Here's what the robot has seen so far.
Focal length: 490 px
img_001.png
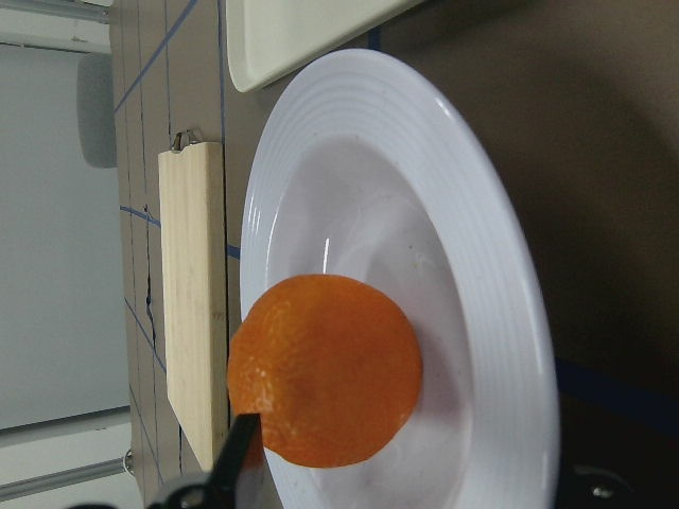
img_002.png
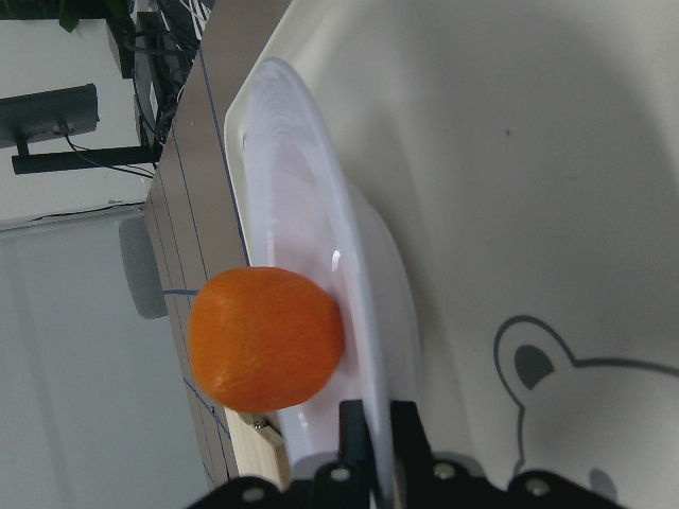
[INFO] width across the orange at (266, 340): 61 mm
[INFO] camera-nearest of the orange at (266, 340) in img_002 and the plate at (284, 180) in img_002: The orange
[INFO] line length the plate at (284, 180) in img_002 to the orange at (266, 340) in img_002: 94 mm
